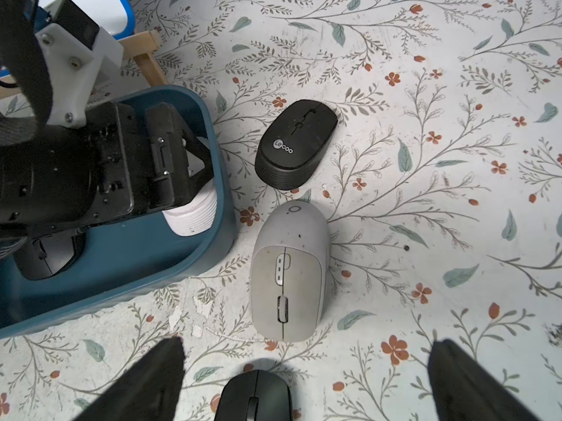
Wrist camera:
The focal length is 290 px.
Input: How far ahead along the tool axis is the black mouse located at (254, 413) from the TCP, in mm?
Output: about 51 millimetres
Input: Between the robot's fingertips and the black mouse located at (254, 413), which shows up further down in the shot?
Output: the black mouse located at (254, 413)
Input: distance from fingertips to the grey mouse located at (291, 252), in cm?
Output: about 12.7 centimetres
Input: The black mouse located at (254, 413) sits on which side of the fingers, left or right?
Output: left
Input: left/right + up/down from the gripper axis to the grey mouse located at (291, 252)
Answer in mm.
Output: left: 16 millimetres / down: 51 millimetres
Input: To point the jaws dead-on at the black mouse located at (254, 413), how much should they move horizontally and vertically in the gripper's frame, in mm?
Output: left: 40 millimetres / down: 130 millimetres
